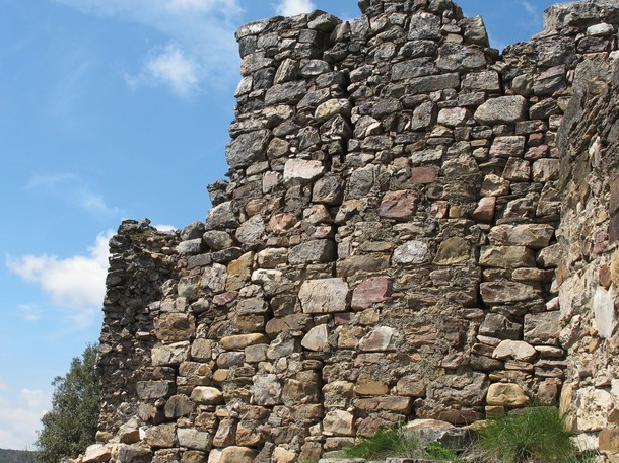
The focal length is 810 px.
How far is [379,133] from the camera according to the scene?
6588 millimetres

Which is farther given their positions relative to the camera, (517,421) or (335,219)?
(335,219)

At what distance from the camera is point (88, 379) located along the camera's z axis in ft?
62.6

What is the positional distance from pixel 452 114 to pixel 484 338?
1.75 metres

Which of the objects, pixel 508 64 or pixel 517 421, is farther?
pixel 508 64

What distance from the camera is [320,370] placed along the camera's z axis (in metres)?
6.33

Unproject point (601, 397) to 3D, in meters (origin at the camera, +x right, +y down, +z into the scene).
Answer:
(1.60, 0.91, 4.51)

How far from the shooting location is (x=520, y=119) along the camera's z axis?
20.1 feet

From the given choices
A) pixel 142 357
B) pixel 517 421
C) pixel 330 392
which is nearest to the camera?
pixel 517 421

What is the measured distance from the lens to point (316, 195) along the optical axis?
21.9ft

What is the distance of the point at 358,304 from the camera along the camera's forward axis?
6259 millimetres

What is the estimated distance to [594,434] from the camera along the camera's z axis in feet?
15.1

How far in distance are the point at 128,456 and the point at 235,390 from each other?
3.81 feet

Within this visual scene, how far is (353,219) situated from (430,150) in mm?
811

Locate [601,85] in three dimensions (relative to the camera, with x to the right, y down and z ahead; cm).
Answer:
(178, -89, 500)

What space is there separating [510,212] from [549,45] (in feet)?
4.34

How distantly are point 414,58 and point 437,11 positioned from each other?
45 centimetres

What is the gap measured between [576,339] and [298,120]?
303 cm

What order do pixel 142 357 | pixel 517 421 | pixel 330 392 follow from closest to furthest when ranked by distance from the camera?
pixel 517 421, pixel 330 392, pixel 142 357

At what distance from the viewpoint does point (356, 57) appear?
22.7ft

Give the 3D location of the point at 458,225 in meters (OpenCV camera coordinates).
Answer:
(1.11, -0.05, 6.09)

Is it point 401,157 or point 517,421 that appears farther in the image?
point 401,157

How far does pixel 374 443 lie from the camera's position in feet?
18.5
